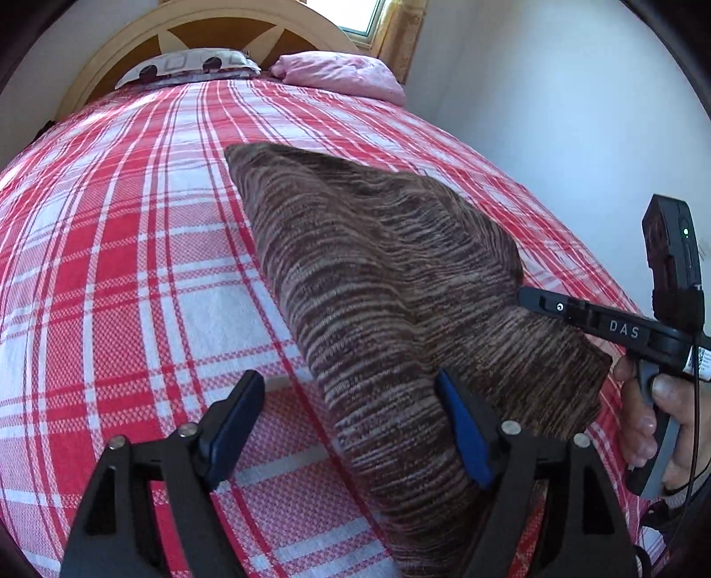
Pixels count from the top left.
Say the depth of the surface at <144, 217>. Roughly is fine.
The surface at <144, 217> is at a depth of 16 centimeters.
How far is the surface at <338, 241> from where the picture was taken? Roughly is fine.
The camera sees the surface at <338, 241> at a depth of 12 centimeters.
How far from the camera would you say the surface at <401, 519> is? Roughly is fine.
The distance from the camera to the surface at <401, 519> is 7 centimeters.
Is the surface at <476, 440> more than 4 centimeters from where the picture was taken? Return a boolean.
True
